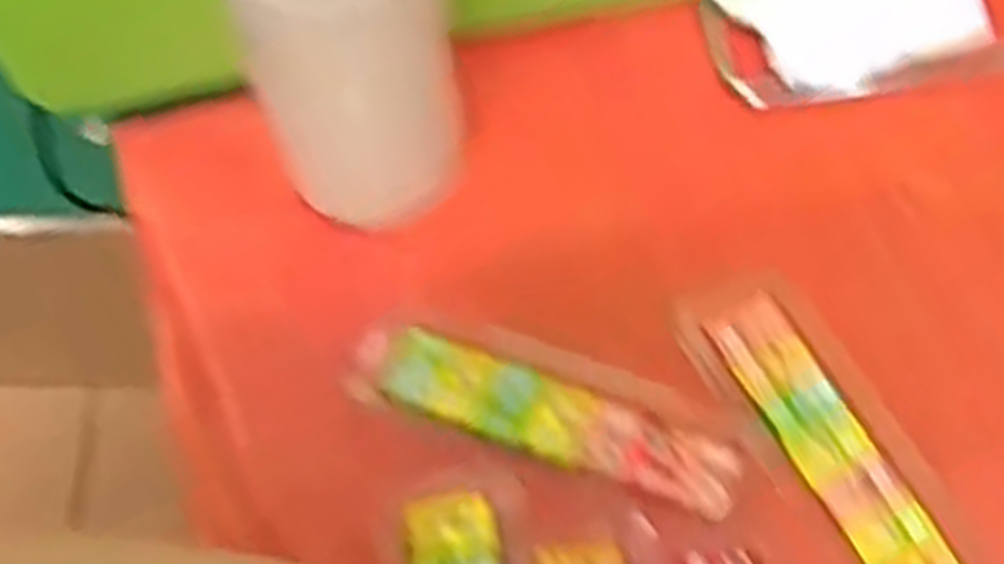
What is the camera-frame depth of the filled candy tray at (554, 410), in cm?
43.4
